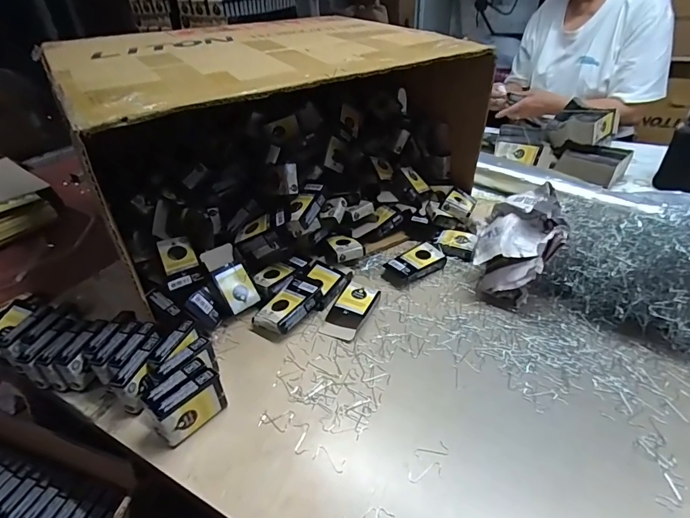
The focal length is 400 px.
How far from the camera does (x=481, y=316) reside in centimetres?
58.7

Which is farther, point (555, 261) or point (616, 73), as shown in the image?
point (616, 73)

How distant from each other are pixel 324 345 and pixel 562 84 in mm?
1139

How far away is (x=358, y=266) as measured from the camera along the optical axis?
2.258 ft

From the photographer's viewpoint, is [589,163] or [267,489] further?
[589,163]

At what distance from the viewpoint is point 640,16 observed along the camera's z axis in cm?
102.7

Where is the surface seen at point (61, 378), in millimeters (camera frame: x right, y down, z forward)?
(-345, 145, 490)

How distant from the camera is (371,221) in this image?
28.73 inches

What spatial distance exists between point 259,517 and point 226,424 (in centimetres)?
11.0

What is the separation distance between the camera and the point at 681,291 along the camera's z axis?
1.600 ft

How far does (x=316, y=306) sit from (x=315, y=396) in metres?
0.15

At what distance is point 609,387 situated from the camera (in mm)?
482

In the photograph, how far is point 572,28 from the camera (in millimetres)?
1154

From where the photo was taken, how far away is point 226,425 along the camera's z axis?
1.506 feet

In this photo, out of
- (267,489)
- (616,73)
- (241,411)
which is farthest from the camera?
(616,73)

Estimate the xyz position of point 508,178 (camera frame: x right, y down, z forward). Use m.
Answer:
(0.349, -0.171, 0.858)

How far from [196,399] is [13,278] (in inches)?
20.89

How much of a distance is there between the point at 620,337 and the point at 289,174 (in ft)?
1.70

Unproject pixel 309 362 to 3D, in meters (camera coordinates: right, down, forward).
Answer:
(-0.046, 0.135, 0.529)

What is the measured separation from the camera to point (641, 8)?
1019 mm

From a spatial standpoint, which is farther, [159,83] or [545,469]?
[159,83]

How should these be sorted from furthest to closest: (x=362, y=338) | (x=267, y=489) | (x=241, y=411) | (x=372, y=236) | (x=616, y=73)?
(x=616, y=73) > (x=372, y=236) > (x=362, y=338) > (x=241, y=411) > (x=267, y=489)

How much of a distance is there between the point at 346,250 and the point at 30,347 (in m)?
0.44
